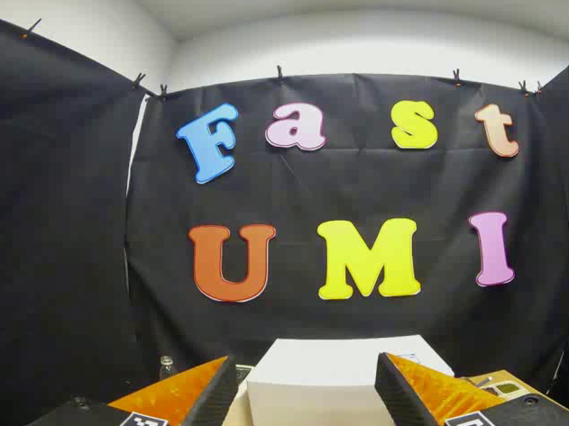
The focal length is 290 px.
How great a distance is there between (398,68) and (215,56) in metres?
1.252

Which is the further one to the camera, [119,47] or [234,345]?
[119,47]

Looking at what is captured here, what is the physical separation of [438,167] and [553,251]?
59.8 cm

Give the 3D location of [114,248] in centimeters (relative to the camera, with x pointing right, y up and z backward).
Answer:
(-60.1, -12.9, -88.4)

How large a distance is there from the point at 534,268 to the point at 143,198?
58.12 inches

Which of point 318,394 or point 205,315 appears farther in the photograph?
point 205,315

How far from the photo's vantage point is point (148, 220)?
0.978m

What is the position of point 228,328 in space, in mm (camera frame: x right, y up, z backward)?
(-194, -430, -874)

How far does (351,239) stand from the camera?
3.004ft

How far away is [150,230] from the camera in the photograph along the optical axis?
3.178 ft

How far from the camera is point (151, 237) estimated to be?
96.1cm

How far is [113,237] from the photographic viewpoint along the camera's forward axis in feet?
2.907

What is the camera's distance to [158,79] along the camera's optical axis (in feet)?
5.370

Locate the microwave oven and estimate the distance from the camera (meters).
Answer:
[325, 394], 0.412 meters

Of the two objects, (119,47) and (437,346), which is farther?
(119,47)

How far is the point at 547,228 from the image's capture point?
0.745 meters

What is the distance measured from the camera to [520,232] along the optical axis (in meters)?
0.782

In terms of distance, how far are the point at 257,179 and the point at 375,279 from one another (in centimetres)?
55.7
